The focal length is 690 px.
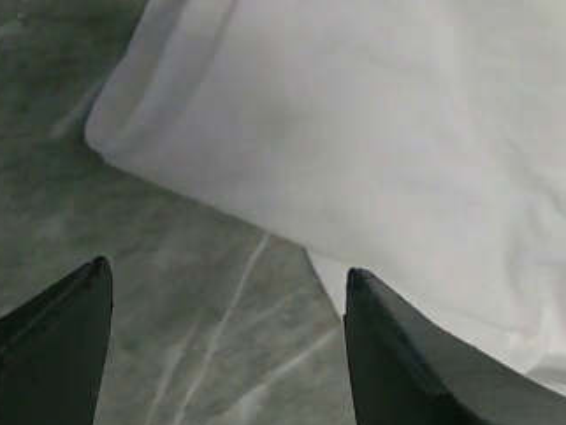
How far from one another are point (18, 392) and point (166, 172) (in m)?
0.108

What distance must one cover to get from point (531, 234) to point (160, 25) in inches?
6.57

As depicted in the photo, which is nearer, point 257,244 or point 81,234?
point 81,234

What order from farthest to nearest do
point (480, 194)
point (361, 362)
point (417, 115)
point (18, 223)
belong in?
1. point (480, 194)
2. point (417, 115)
3. point (18, 223)
4. point (361, 362)

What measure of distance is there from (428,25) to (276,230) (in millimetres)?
78

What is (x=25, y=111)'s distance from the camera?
6.56 inches

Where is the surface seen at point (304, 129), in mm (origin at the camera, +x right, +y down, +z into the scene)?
(7, -26, 212)

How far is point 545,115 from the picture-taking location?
227 millimetres

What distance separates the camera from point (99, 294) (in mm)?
137

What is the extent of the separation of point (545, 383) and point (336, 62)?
22.0cm

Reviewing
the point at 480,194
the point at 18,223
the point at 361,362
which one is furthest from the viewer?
the point at 480,194

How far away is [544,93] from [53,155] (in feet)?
0.497

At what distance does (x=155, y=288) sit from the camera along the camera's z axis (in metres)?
0.211

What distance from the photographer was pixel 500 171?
24.5 cm

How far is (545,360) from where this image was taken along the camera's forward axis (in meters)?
0.334

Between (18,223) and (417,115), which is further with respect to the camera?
(417,115)

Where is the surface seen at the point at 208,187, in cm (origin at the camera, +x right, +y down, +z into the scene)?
(-2.2, -0.8, 20.3)

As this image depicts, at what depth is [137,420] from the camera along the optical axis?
0.756 feet

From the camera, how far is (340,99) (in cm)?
21.2

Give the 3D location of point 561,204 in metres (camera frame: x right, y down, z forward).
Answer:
(0.102, -0.003, 0.256)

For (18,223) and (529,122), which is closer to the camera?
(18,223)

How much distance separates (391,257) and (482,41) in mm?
84

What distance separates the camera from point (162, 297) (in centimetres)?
21.4
